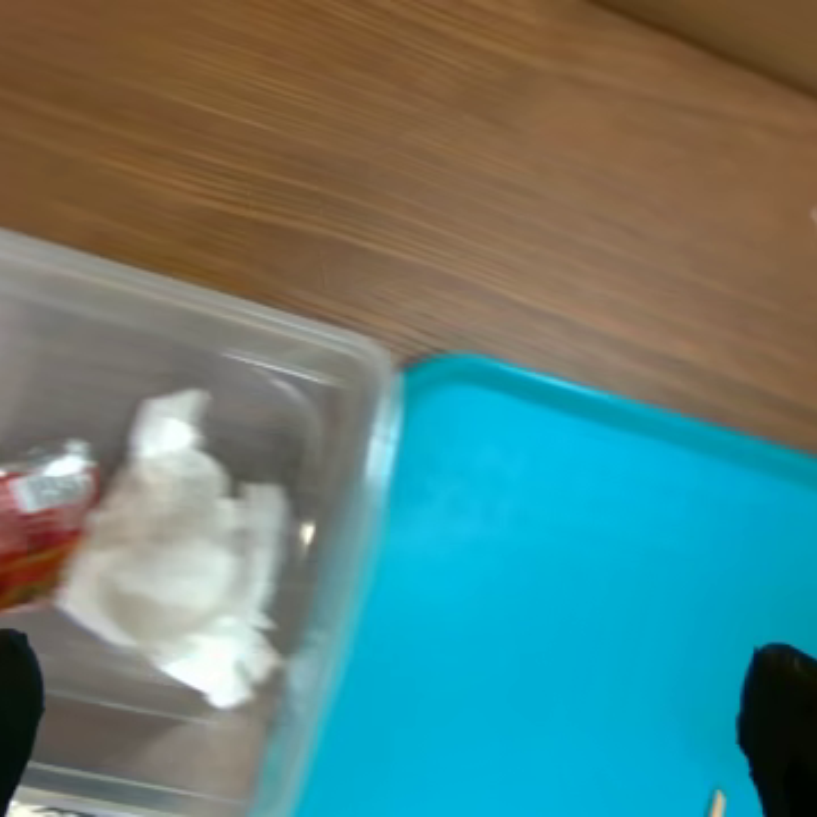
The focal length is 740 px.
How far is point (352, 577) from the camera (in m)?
0.267
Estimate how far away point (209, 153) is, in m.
0.364
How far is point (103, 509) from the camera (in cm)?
30.7
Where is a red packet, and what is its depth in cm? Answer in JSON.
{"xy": [5, 504], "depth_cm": 33.3}
